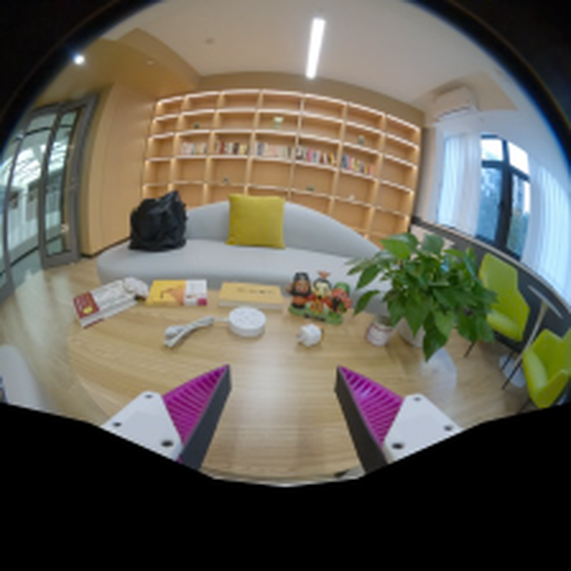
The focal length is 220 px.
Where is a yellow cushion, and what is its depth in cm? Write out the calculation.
Position in the image: (253, 220)
Edges: (231, 219), (282, 222)
Size in the image = √((282 - 231)² + (222 - 219)²) = 51 px
Physical size ≈ 35.0 cm
Distance from the camera = focal length · physical size / size in the image = 220 · 35.0 / 51 = 151.0 cm
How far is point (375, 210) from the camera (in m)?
2.906
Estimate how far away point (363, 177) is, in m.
2.596
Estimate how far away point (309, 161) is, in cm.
257.7
